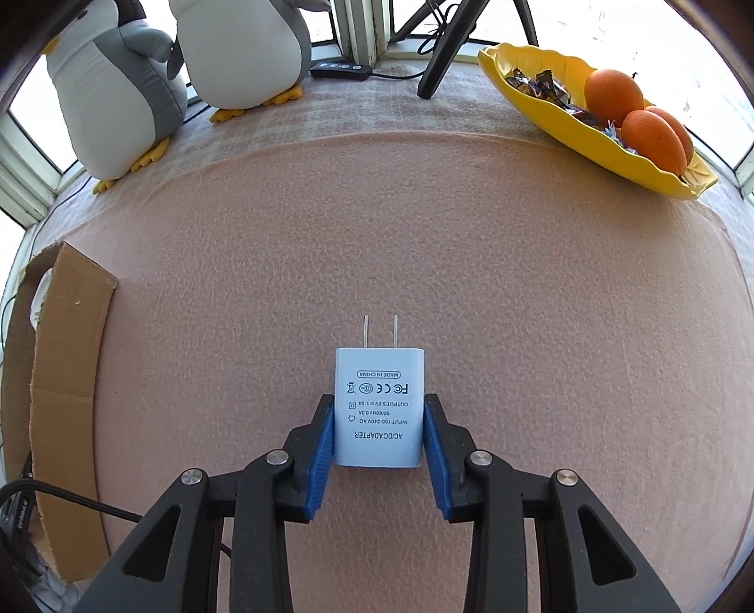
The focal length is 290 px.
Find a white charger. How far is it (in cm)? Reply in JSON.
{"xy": [378, 382], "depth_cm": 10.8}
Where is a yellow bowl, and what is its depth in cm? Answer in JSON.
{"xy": [569, 124], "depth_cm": 12.2}
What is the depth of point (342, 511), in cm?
11.4
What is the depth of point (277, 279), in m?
0.150
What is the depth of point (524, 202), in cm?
15.5
